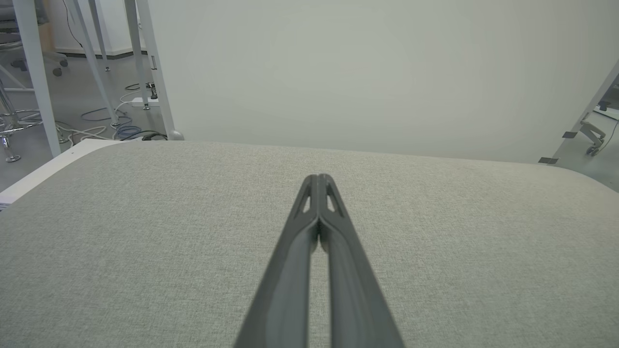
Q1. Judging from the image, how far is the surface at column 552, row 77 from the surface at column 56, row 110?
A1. 92.1 inches

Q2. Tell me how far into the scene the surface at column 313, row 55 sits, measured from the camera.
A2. 23.0 inches

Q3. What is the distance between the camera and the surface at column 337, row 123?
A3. 26.8 inches

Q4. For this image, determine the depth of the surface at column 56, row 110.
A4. 54.4 inches

